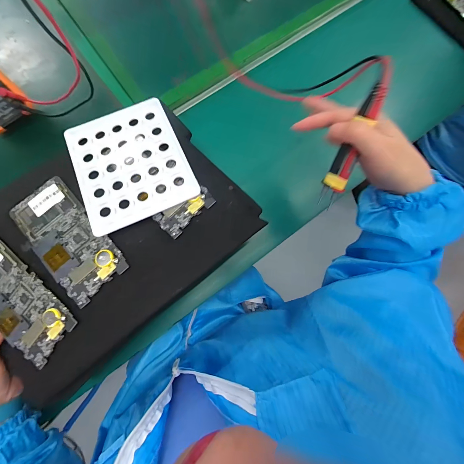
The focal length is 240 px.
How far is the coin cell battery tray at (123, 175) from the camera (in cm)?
30.5
